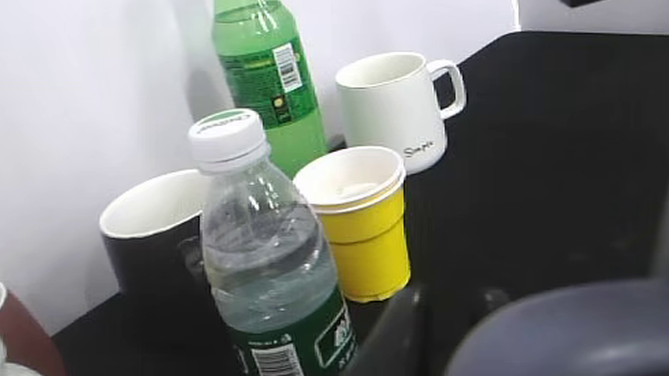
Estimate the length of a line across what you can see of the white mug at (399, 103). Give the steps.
Actual span ≈ 10.8 cm
Edges: (336, 75), (443, 124)
Span in the image = √((443 − 336)² + (124 − 75)²) = 118 px
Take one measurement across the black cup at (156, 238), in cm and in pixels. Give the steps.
Actual span ≈ 11.4 cm
Edges: (151, 180), (166, 342)
Span in the image = √((166 − 151)² + (342 − 180)²) = 163 px
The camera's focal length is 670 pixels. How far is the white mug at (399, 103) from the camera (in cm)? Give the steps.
Depth = focal length × actual span ÷ span in the image = 670 × 10.8 ÷ 118 = 61.3 cm
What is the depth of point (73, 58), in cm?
47.3
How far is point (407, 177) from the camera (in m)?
0.592
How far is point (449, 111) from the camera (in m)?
0.660
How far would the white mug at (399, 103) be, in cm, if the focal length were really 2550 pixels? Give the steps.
Depth = focal length × actual span ÷ span in the image = 2550 × 10.8 ÷ 118 = 233.4 cm
